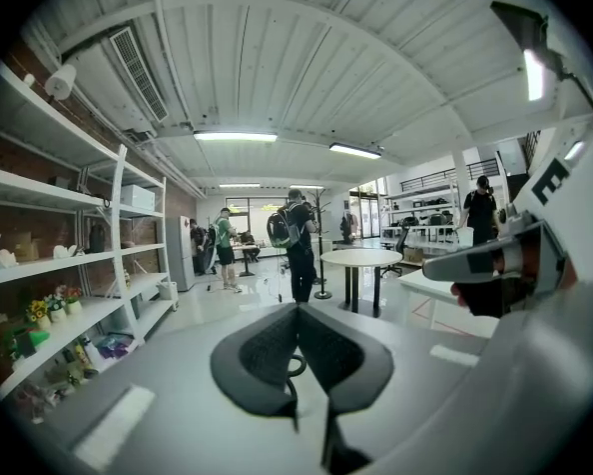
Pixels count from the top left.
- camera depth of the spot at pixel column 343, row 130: 209 centimetres.
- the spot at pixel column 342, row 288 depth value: 227 centimetres.
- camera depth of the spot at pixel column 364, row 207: 468 centimetres.
